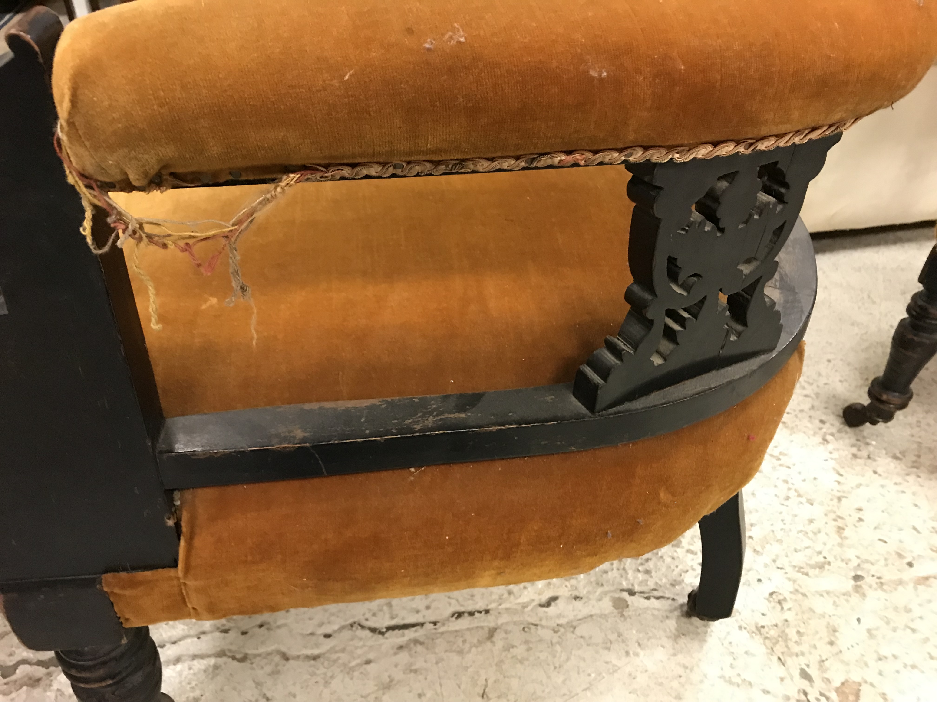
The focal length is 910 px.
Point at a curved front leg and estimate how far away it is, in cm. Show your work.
Location: (720, 562)
Endpoints: (708, 621), (737, 492)
Size in the image = √((737 - 708)² + (621 - 492)²) = 132 px
True size ≈ 13.4 cm
Distance from the camera = focal length · true size / size in the image = 910 · 13.4 / 132 = 92.4 cm
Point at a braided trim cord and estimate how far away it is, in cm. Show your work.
Location: (364, 169)
Endpoints: (83, 231), (854, 119)
Size in the image = √((854 - 83)² + (231 - 119)²) = 779 px
True size ≈ 41.5 cm
Distance from the camera = focal length · true size / size in the image = 910 · 41.5 / 779 = 48.5 cm
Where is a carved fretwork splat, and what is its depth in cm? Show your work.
Location: (701, 269)
Endpoints: (600, 411), (838, 134)
Size in the image = √((838 - 600)² + (411 - 134)²) = 365 px
True size ≈ 22.8 cm
Distance from the camera = focal length · true size / size in the image = 910 · 22.8 / 365 = 56.8 cm
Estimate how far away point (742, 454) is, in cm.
68.3
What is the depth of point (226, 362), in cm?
62.9
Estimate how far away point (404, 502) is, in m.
0.601
